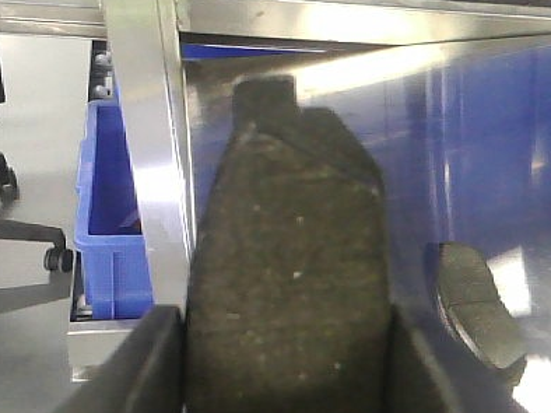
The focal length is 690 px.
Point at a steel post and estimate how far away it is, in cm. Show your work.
Location: (144, 81)
Endpoints: (119, 90), (184, 82)
Span in the image = √((184 - 119)² + (90 - 82)²) = 65 px
True span ≈ 6.2 cm
Distance = focal length · true span / span in the image = 690 · 6.2 / 65 = 65.8 cm
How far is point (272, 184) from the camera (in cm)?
10.4
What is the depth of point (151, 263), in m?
0.802
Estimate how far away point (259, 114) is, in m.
0.108
